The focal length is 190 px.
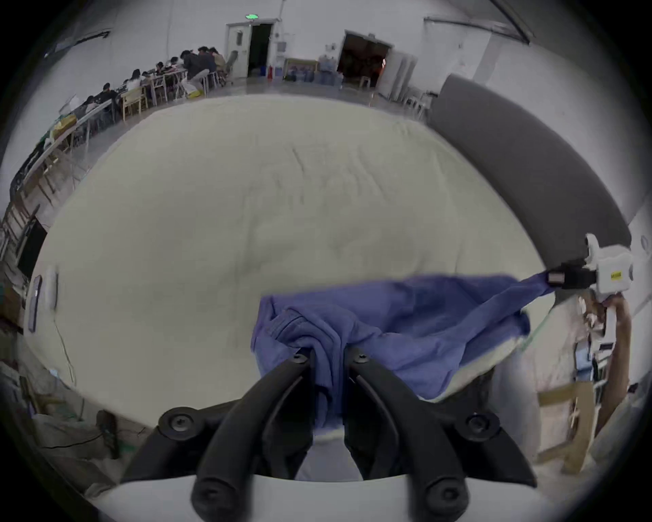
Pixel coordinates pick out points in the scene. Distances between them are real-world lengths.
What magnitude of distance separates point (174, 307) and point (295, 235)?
22.6cm

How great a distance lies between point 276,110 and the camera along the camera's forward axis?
2.237ft

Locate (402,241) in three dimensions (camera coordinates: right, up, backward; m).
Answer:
(0.152, 0.040, -0.365)

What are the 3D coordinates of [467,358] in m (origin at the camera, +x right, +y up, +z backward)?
(0.238, -0.163, -0.244)

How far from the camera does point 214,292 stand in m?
0.24

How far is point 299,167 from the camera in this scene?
43.6cm

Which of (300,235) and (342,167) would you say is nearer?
(300,235)

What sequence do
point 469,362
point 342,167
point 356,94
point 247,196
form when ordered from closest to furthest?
point 469,362 → point 247,196 → point 342,167 → point 356,94

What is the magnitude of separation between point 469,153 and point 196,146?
1.34 metres

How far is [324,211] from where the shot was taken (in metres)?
0.37

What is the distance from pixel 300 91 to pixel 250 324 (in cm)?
478.0

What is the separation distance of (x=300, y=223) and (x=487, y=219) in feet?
2.15

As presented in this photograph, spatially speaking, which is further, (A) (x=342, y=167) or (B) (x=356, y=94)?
(B) (x=356, y=94)

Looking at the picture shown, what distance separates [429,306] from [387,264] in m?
0.10

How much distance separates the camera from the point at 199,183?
35.3 centimetres

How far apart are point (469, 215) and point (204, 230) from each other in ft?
2.32

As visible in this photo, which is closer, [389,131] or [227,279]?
[227,279]

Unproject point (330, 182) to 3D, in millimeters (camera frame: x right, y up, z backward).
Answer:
(9, 183, -424)

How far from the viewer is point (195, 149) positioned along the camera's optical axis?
428 millimetres

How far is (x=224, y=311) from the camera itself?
0.768ft

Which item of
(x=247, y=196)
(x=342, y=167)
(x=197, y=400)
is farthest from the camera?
(x=342, y=167)

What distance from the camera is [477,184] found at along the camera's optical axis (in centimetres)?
69.2

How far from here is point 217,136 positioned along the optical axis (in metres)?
0.48
